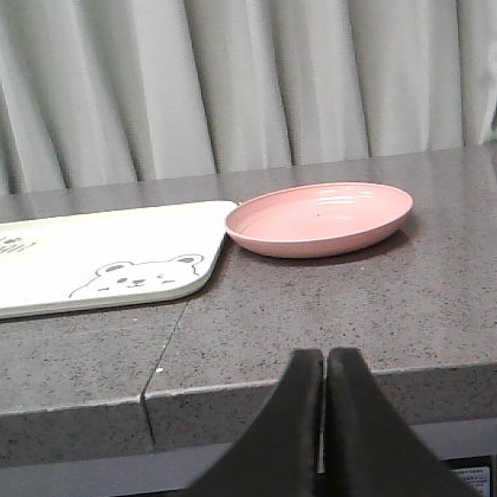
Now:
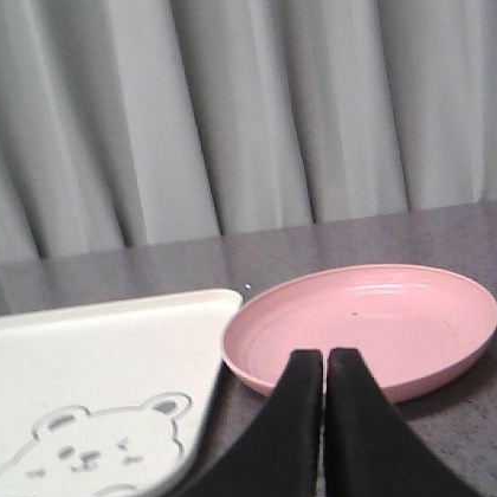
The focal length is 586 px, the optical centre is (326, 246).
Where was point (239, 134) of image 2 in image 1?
[233, 91]
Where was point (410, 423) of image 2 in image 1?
[347, 263]
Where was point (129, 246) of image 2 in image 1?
[141, 181]
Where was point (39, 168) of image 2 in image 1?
[68, 114]
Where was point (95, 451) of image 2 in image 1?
[142, 279]
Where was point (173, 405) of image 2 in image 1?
[191, 259]
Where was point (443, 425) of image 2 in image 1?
[366, 264]
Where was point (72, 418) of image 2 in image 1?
[122, 266]
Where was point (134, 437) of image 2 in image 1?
[167, 273]
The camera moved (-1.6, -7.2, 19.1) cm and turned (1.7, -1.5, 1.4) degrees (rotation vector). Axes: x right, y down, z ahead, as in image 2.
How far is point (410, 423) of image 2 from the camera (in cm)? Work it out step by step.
Same point in image 1: (347, 263)
Lens distortion: small
Corrected for the turn = (347, 263) rotated by (-1.7, 1.5, -1.4) degrees = (363, 280)
Shift in y = 280 - 423 = -143 px
Pixels from centre = 280 - 246 = 34 px
Depth = (focal length × move down - pixels from centre × move ahead) / shift = (586 × (-7.2) - 34 × 19.1) / (-143) = (-4219.2 - 649.4) / (-143) = -4868.6 / (-143) = 34.0 cm
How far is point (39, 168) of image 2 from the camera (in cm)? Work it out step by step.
Same point in image 1: (68, 114)
Lens distortion: small
Corrected for the turn = (68, 114) rotated by (-1.7, 1.5, -1.4) degrees = (85, 140)
Shift in x = 85 - 39 = 46 px
Pixels from centre = 85 - 326 = -241 px
Depth = (focal length × move right - pixels from centre × move ahead) / shift = (586 × (-1.6) - (-241) × 19.1) / 46 = (-937.6 - (-4603.1)) / 46 = 3665.5 / 46 = 79.7 cm
